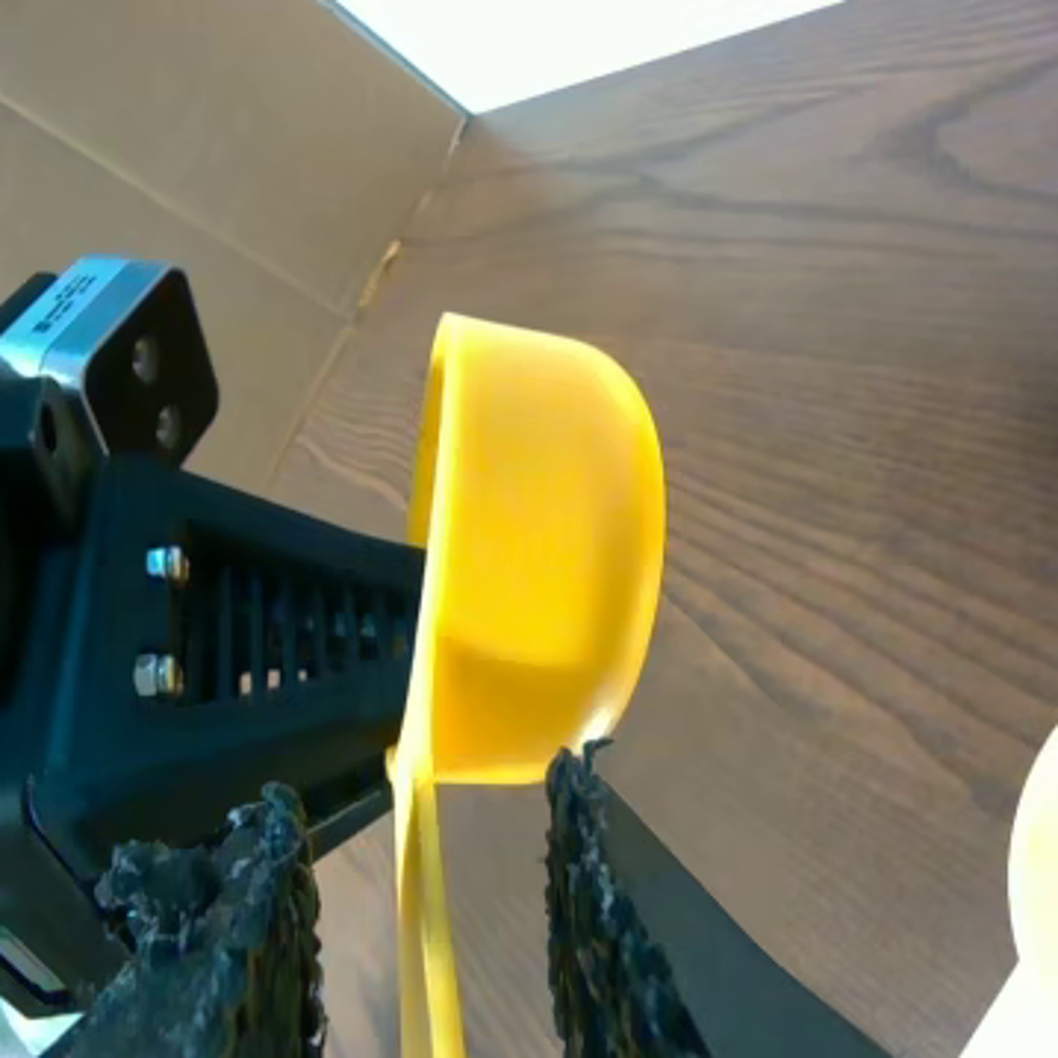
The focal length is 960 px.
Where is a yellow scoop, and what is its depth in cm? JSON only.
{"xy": [537, 499], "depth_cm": 11.5}
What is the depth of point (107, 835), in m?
0.119
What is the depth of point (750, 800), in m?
0.346
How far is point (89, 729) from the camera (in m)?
0.120
